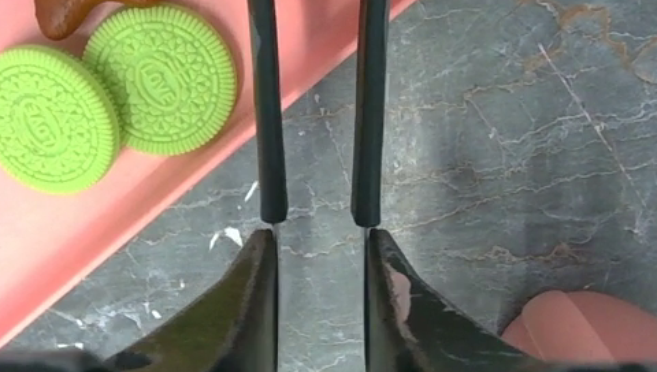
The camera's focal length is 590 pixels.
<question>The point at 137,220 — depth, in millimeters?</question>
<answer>around 180 millimeters</answer>
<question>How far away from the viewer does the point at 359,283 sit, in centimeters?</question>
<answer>around 21.2 centimeters</answer>
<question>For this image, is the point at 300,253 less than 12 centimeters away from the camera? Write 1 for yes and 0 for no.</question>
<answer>0</answer>
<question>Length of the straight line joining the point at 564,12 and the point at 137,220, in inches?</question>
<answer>around 5.7 inches</answer>
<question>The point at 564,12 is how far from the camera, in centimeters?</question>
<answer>around 17.9 centimeters</answer>
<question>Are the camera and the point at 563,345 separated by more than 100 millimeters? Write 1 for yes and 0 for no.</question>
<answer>1</answer>
